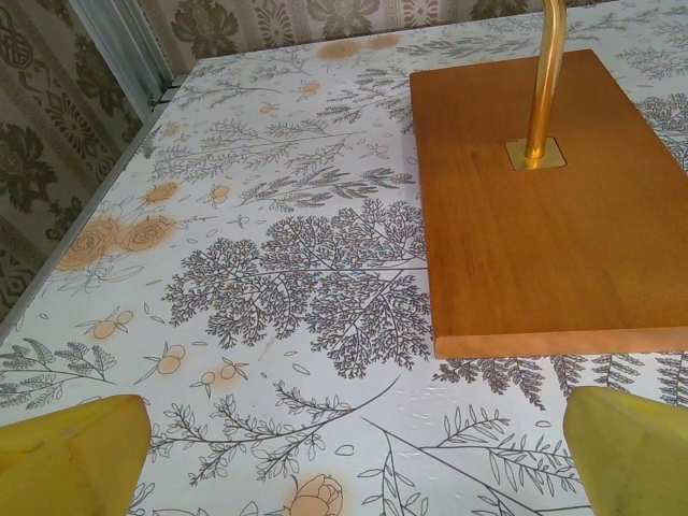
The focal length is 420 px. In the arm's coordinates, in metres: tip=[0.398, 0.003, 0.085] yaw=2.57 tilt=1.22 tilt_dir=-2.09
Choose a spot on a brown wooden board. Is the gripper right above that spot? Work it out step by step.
Brown wooden board: pixel (548, 203)
Going straight down, the gripper lands at: (387, 495)
Offset right in the picture: about 0.086 m
Offset up in the picture: about 0.111 m
Picture right, in the arm's axes = (cos(yaw), sin(yaw)) = (cos(2.57), sin(2.57)) = (-0.841, 0.541)
Picture up, in the arm's axes = (-sin(yaw), cos(yaw)) = (-0.541, -0.841)
Move = offset right * picture right + offset up * picture up = 0.086 * (-0.841, 0.541) + 0.111 * (-0.541, -0.841) = (-0.132, -0.047) m
Goal = tip + move = (0.398, 0.003) + (-0.132, -0.047) = (0.266, -0.044) m
Distance to move = sqrt((-0.132)^2 + (-0.047)^2) = 0.140 m
Lined up (within 0.02 m)? 0.140 >= 0.02, so no
